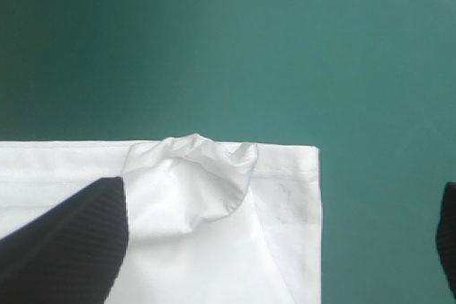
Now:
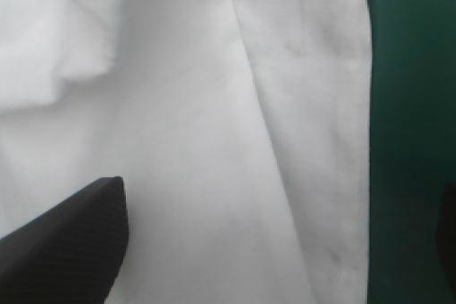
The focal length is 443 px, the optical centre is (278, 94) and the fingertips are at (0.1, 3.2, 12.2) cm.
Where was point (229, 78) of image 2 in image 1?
[252, 232]
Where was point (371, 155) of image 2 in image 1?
[322, 277]
